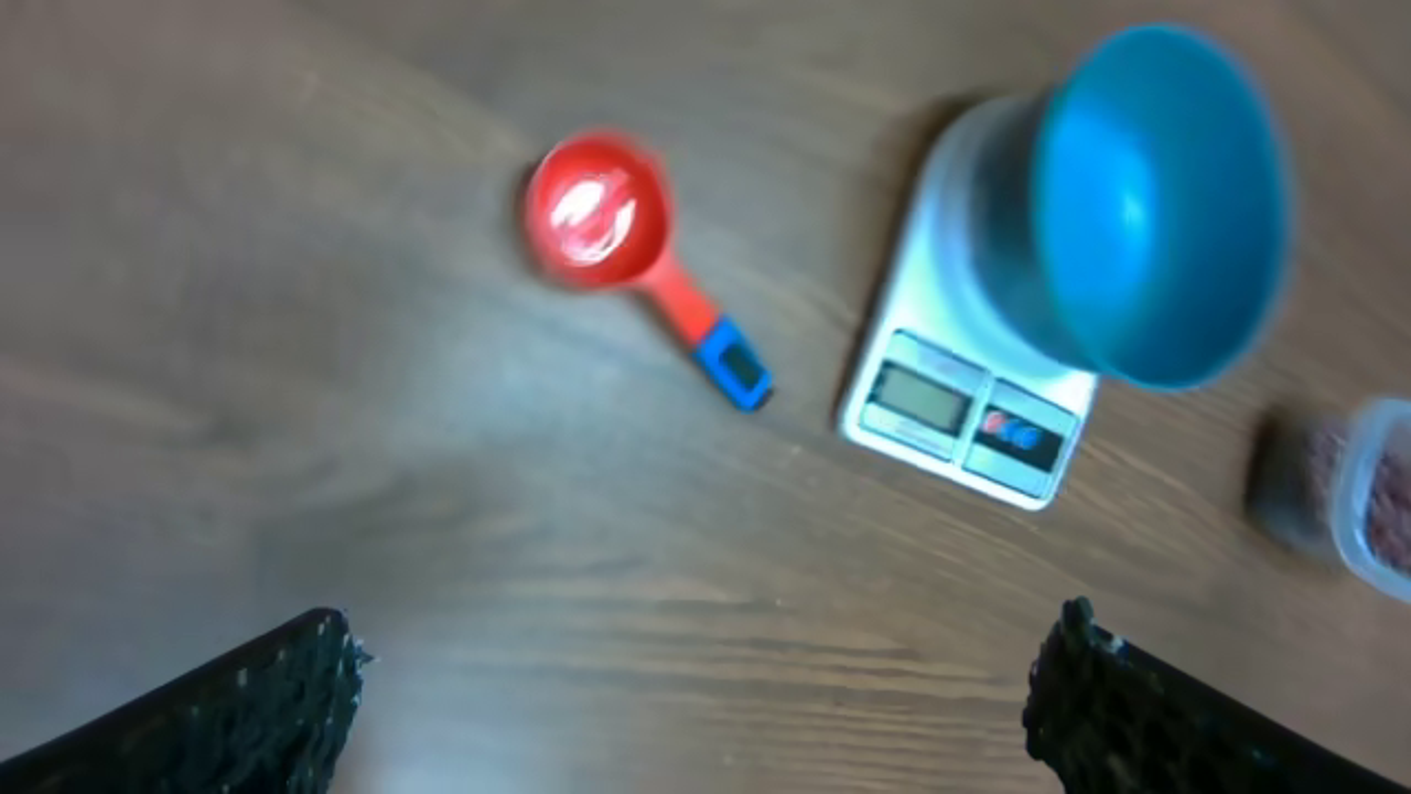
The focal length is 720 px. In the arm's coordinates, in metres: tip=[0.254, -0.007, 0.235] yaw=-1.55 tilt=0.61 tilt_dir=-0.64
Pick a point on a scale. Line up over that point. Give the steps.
Scale: pixel (966, 406)
Spot straight below the gripper: (488, 481)
Offset right in the image ~ 0.254 m
Offset up in the image ~ 0.035 m
Image right, in the arm's axes = (cos(yaw), sin(yaw)) = (cos(-1.55), sin(-1.55)) = (0.021, -1.000)
Image up, in the arm's axes = (-sin(yaw), cos(yaw)) = (1.000, 0.021)
Move = offset right * image right + offset up * image up = 0.254 * (0.021, -1.000) + 0.035 * (1.000, 0.021) = (0.040, -0.253) m
Goal = tip + move = (0.254, -0.007) + (0.040, -0.253) = (0.294, -0.260) m
Length of the move = sqrt(0.040**2 + (-0.253)**2) = 0.256 m
Already lined up (within 0.02 m)? 0.256 >= 0.02, so no
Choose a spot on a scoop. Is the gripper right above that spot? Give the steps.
Scoop: pixel (596, 199)
Spot straight below the gripper: (488, 481)
Offset right in the image ~ 0.043 m
Offset up in the image ~ 0.126 m
Image right, in the arm's axes = (cos(yaw), sin(yaw)) = (cos(-1.55), sin(-1.55)) = (0.021, -1.000)
Image up, in the arm's axes = (-sin(yaw), cos(yaw)) = (1.000, 0.021)
Move = offset right * image right + offset up * image up = 0.043 * (0.021, -1.000) + 0.126 * (1.000, 0.021) = (0.127, -0.040) m
Goal = tip + move = (0.254, -0.007) + (0.127, -0.040) = (0.381, -0.047) m
Length of the move = sqrt(0.127**2 + (-0.040)**2) = 0.133 m
Lined up (within 0.02 m)? 0.133 >= 0.02, so no
